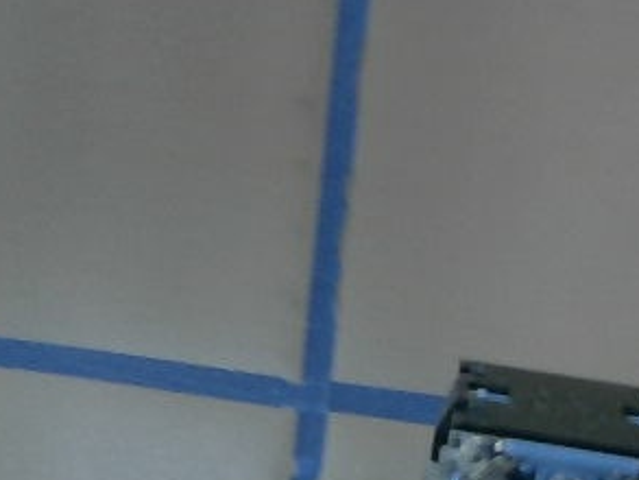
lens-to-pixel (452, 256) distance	11.9 in
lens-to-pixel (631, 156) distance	11.3 in
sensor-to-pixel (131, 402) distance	13.1 in
